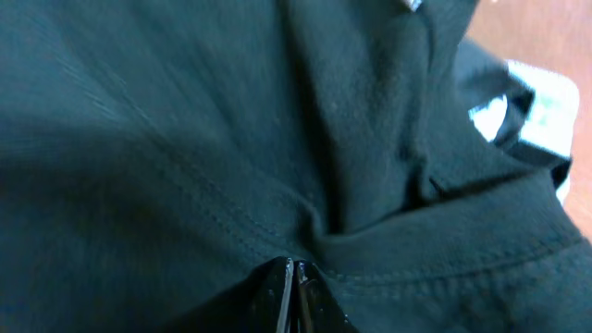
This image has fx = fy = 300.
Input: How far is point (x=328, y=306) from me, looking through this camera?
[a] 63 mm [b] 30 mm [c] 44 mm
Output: a
